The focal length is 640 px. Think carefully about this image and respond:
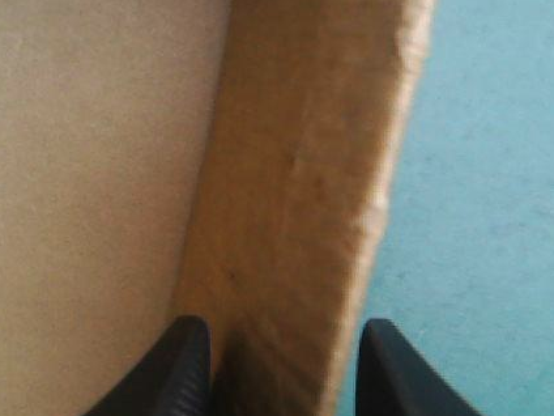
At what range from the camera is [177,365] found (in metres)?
0.097

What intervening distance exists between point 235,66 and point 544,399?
14.4 cm

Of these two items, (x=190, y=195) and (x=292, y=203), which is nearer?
(x=292, y=203)

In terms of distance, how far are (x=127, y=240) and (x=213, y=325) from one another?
56 millimetres

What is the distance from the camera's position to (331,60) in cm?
9.9

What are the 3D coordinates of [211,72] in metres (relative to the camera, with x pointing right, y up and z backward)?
(-0.018, 0.038, -0.178)

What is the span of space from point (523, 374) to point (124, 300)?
126mm

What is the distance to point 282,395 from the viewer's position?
0.100 meters

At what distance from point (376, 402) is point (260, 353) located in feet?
0.068

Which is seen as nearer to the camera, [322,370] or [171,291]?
[322,370]

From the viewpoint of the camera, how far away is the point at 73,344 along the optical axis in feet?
0.610

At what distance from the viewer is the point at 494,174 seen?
195 millimetres

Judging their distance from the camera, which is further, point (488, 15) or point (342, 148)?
point (488, 15)

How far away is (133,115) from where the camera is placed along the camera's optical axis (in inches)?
7.04

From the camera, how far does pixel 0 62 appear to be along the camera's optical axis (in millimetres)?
174

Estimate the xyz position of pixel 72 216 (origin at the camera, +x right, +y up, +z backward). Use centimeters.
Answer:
(-5.7, -0.2, -18.1)

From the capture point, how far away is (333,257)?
0.303ft

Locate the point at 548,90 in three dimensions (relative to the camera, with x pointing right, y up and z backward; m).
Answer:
(0.081, 0.035, -0.194)

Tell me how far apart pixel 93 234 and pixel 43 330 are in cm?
3.1

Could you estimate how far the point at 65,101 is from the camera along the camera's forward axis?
17.6cm

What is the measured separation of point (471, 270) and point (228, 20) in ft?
0.341
